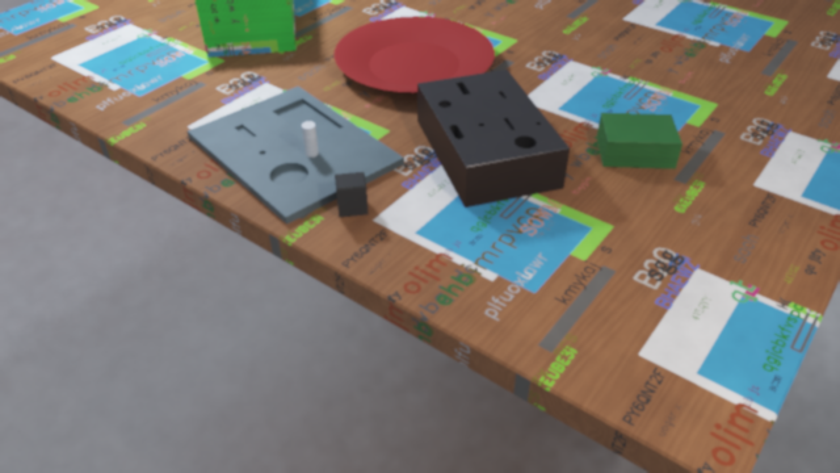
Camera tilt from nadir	49 deg
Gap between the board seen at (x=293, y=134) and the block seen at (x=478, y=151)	3.5 cm
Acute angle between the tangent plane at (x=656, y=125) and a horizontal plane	0 deg
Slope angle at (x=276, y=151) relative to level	0 deg
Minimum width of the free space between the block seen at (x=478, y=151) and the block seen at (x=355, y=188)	8.6 cm
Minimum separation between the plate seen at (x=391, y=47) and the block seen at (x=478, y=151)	2.4 cm
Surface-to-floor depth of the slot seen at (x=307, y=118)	0.5 cm
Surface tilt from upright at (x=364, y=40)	67 deg
